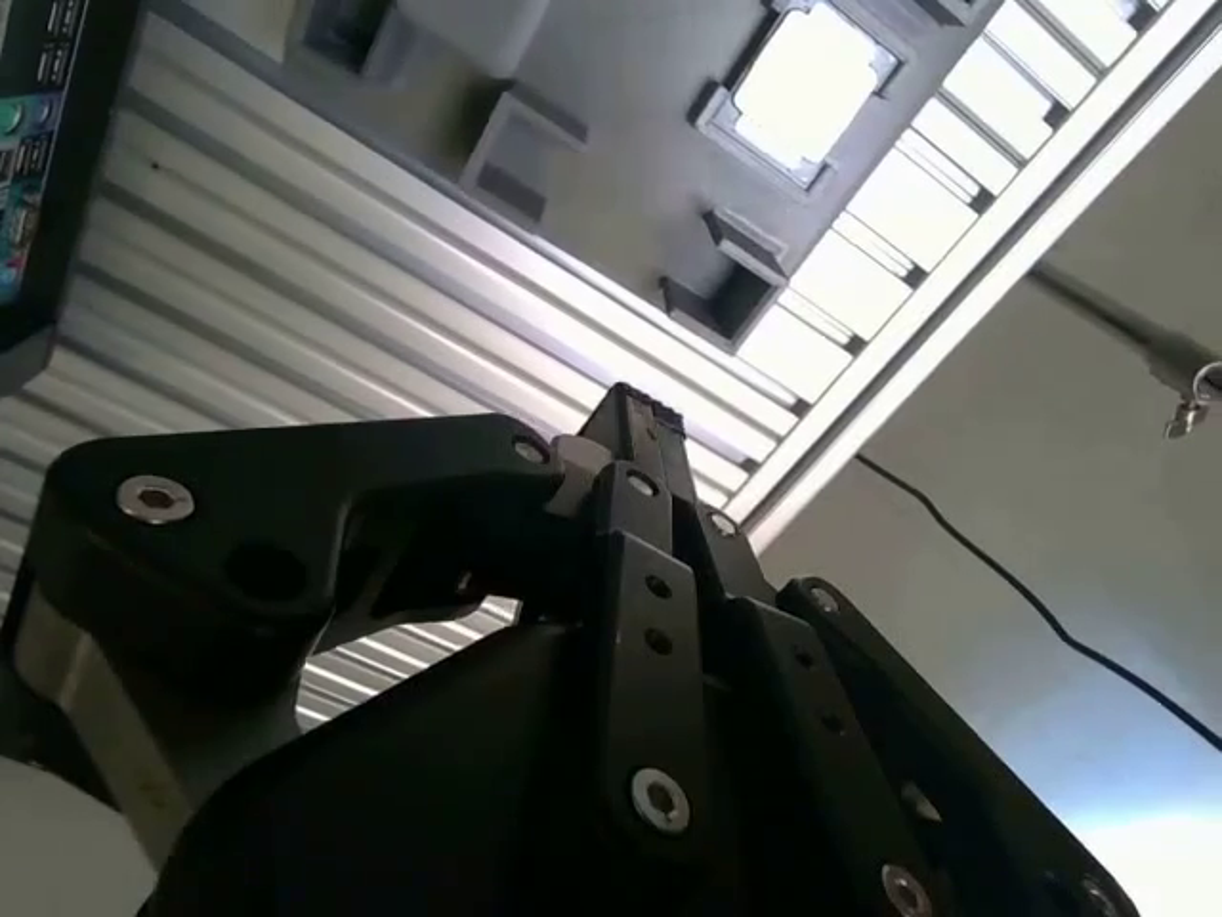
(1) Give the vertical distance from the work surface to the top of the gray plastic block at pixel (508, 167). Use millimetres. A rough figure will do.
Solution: 46 millimeters.
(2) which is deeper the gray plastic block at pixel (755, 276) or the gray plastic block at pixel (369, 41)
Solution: The gray plastic block at pixel (755, 276).
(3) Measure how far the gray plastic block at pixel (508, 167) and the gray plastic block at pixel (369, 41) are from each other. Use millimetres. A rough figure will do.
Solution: 66 millimeters.
